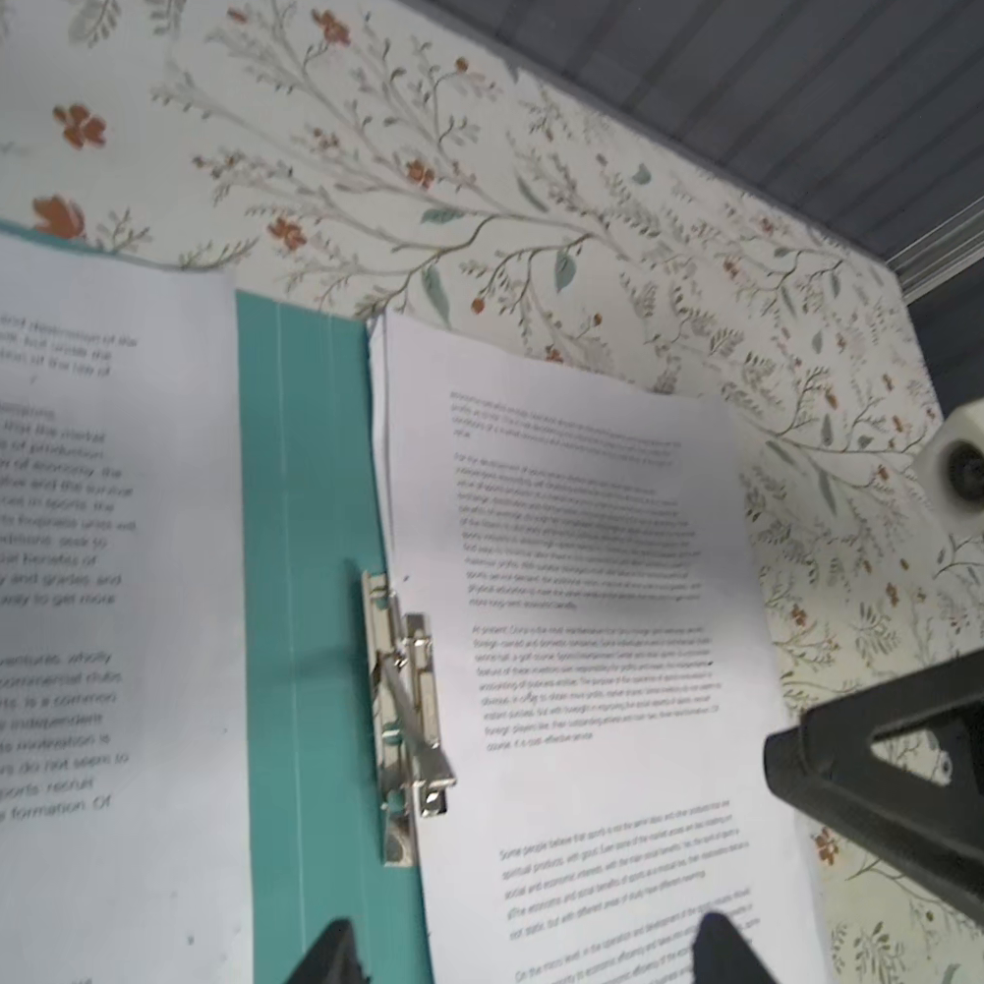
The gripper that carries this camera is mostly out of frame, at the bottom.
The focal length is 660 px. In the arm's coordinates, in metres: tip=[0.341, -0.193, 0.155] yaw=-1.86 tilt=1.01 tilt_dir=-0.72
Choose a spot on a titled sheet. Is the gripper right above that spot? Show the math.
Titled sheet: pixel (572, 560)
Where the gripper would land: (264, 922)
Offset right in the image ≈ 0.119 m
Offset up in the image ≈ 0.141 m
Image right, in the arm's axes = (cos(yaw), sin(yaw)) = (cos(-1.86), sin(-1.86)) = (-0.285, -0.958)
Image up, in the arm's axes = (-sin(yaw), cos(yaw)) = (0.958, -0.285)
Move = offset right · image right + offset up · image up = 0.119 · (-0.285, -0.958) + 0.141 · (0.958, -0.285) = (0.101, -0.154) m
Goal = tip + move = (0.341, -0.193) + (0.101, -0.154) = (0.442, -0.347) m
Distance to move = √(0.101² + (-0.154)²) = 0.184 m
Lined up (within 0.02 m)? 0.184 ≥ 0.02, so no
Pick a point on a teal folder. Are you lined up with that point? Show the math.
Teal folder: pixel (311, 507)
Where the gripper would land: (264, 922)
Offset right in the image ≈ -0.004 m
Offset up in the image ≈ 0.130 m
Image right, in the arm's axes = (cos(yaw), sin(yaw)) = (cos(-1.86), sin(-1.86)) = (-0.285, -0.958)
Image up, in the arm's axes = (-sin(yaw), cos(yaw)) = (0.958, -0.285)
Move = offset right · image right + offset up · image up = -0.004 · (-0.285, -0.958) + 0.130 · (0.958, -0.285) = (0.126, -0.033) m
Goal = tip + move = (0.341, -0.193) + (0.126, -0.033) = (0.467, -0.226) m
Distance to move = √(0.126² + (-0.033)²) = 0.130 m
Lined up (within 0.02 m)? 0.130 ≥ 0.02, so no
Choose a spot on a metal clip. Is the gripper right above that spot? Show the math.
Metal clip: pixel (409, 757)
Where the gripper would land: (264, 922)
Offset right in the image ≈ 0.041 m
Offset up in the image ≈ 0.049 m
Image right, in the arm's axes = (cos(yaw), sin(yaw)) = (cos(-1.86), sin(-1.86)) = (-0.285, -0.958)
Image up, in the arm's axes = (-sin(yaw), cos(yaw)) = (0.958, -0.285)
Move = offset right · image right + offset up · image up = 0.041 · (-0.285, -0.958) + 0.049 · (0.958, -0.285) = (0.035, -0.053) m
Goal = tip + move = (0.341, -0.193) + (0.035, -0.053) = (0.376, -0.246) m
Distance to move = √(0.035² + (-0.053)²) = 0.064 m
Lined up (within 0.02 m)? 0.064 ≥ 0.02, so no
